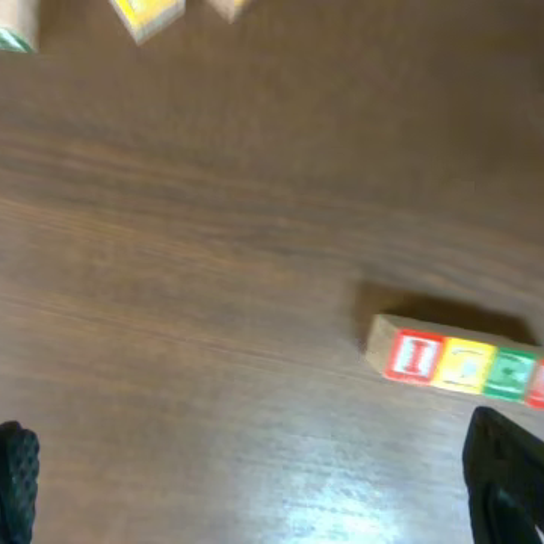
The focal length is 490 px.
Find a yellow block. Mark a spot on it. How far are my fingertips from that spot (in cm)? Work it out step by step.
Where the fingertips would meet: at (230, 446), depth ≈ 9.5 cm
Yellow block: at (467, 355), depth ≈ 26.8 cm
Forward = object depth − fingertip depth = 26.8 − 9.5 = 17.3 cm
Right of the fingertips ≈ 12.9 cm
Down from the fingertips ≈ 1.2 cm
Straight-line distance = √(forward² + right² + down²) = √(17.3² + 12.9² + 1.2²) = 21.6 cm
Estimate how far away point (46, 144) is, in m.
0.24
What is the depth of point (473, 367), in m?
0.27
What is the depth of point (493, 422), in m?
0.09
